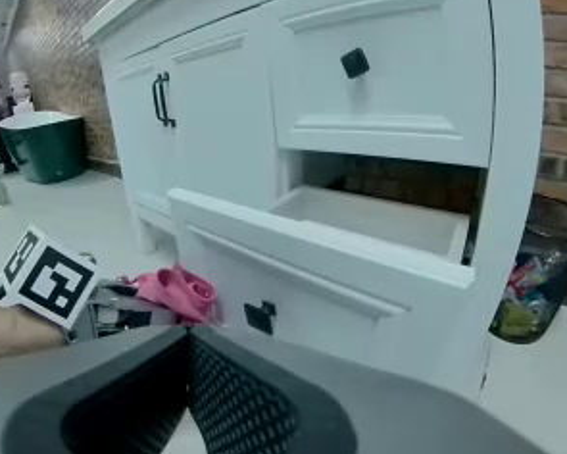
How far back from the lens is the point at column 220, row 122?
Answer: The camera is 513 mm from the point at column 220, row 122.
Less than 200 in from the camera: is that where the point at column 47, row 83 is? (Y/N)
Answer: Y.
